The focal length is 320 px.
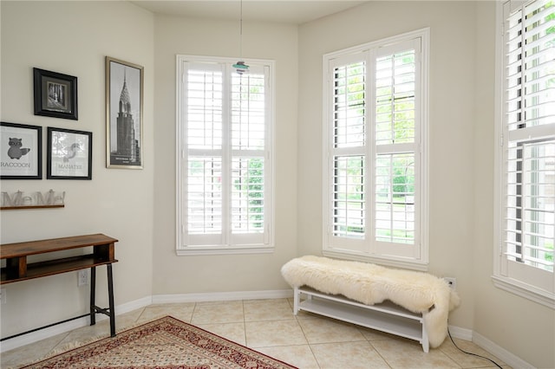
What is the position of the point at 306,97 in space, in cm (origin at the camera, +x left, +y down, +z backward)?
(-32, -95, -344)

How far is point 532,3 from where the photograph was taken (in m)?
2.06

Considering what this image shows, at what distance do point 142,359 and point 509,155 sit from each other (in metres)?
2.99

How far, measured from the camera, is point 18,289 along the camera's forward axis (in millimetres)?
2432

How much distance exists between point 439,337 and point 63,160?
3299mm

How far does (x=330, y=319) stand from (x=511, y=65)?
2499 millimetres

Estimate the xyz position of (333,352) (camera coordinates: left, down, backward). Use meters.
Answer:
(-0.42, 1.26, -2.38)

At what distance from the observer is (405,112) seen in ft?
9.20

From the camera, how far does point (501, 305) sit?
2271 millimetres

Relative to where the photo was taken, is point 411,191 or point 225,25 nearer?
point 411,191

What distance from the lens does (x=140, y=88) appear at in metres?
3.20

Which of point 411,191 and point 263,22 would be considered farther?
point 263,22

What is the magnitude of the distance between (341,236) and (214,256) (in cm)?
136

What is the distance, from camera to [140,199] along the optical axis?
10.5 ft

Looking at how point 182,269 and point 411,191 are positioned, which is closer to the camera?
point 411,191

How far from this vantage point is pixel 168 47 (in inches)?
130

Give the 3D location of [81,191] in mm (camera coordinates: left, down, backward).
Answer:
(1725, 65, -2785)

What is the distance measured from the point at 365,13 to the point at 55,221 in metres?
3.36

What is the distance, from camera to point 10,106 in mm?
2367

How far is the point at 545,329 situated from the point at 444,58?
209 centimetres

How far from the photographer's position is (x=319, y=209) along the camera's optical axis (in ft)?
11.0
